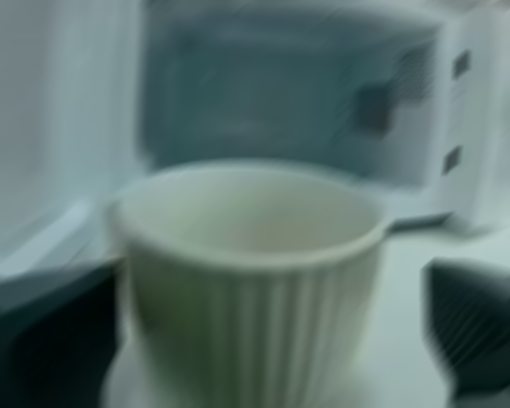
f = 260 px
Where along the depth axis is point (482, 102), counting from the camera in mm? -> 186mm
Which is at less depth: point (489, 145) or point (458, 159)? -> point (489, 145)
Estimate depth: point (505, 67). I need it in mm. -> 163mm
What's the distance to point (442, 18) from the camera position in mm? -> 175mm
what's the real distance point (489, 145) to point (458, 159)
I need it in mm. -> 37mm
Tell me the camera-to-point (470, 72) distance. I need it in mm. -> 189mm
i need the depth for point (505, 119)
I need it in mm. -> 182mm
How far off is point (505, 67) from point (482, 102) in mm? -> 43mm
